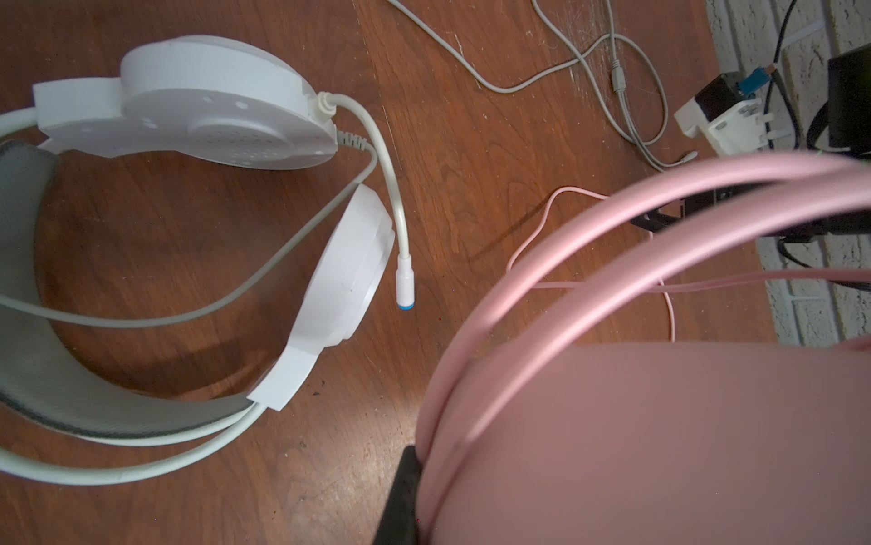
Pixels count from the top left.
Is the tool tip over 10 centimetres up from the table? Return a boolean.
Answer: True
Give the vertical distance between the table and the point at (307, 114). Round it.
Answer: 9 centimetres
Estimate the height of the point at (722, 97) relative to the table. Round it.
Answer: 11 centimetres
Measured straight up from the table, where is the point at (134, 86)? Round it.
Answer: 8 centimetres
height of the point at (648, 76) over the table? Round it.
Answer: 0 centimetres
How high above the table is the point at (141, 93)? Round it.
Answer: 9 centimetres
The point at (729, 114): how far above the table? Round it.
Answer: 11 centimetres
